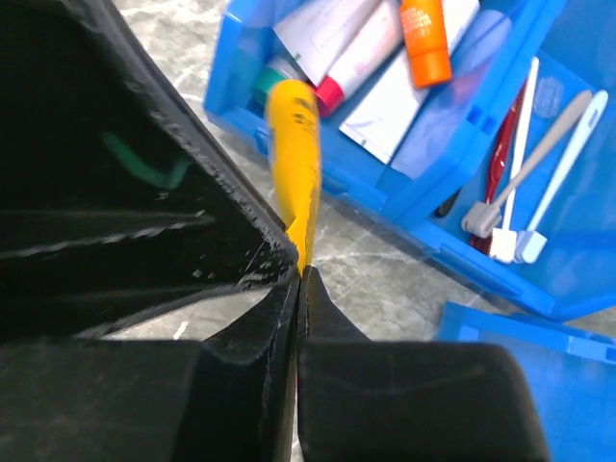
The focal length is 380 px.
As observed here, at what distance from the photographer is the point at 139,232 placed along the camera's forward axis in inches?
3.35

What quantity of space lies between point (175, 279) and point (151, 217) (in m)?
0.020

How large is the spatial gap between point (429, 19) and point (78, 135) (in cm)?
27.6

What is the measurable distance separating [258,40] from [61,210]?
204mm

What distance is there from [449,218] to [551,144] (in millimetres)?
113

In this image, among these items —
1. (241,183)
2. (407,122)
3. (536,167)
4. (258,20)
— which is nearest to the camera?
(241,183)

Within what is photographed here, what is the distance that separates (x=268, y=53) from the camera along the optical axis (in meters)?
0.275

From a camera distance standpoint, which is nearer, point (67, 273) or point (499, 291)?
point (67, 273)

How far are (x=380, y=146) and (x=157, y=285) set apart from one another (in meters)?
0.252

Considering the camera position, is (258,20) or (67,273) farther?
(258,20)

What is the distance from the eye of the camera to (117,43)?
5.9 cm

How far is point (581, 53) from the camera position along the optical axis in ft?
1.066

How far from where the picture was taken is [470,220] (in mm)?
312

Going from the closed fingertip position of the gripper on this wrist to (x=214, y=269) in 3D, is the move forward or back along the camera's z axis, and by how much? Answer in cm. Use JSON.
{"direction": "back", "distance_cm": 4.7}

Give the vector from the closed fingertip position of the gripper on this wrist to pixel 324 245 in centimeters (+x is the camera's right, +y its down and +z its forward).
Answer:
(1.4, -0.4, 16.5)

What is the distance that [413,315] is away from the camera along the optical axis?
325 mm

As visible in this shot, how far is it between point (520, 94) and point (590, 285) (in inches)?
6.77

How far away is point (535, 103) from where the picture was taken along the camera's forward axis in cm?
33.5

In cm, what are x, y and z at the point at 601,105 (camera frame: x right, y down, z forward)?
(26.5, -11.4, 34.6)

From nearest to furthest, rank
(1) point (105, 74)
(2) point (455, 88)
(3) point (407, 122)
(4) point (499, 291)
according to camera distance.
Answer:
(1) point (105, 74) → (2) point (455, 88) → (4) point (499, 291) → (3) point (407, 122)

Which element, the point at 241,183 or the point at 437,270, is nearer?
the point at 241,183

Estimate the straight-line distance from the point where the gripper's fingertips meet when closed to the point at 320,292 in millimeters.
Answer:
37

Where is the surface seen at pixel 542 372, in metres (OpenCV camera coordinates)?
(0.206, 0.130, 0.339)

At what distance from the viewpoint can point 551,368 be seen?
1.117ft

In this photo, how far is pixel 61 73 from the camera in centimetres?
6.1

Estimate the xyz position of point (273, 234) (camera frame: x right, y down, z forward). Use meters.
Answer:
(-0.011, 0.001, 0.105)

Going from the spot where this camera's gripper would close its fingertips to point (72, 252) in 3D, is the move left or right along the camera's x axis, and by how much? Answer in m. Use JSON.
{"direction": "left", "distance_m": 0.045}
